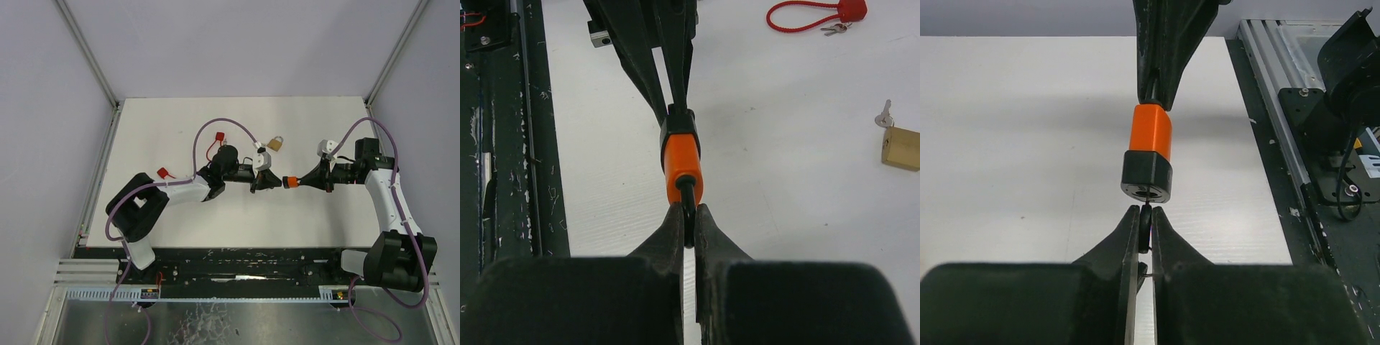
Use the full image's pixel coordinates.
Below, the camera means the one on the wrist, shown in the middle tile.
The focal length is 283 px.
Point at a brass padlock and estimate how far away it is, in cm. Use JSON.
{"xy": [900, 148], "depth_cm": 33.0}
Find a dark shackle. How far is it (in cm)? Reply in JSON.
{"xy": [687, 193], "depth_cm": 14.1}
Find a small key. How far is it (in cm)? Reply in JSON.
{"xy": [884, 113], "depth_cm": 36.2}
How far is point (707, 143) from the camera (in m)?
0.36
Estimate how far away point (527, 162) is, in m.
0.37
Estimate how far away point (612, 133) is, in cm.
38.0
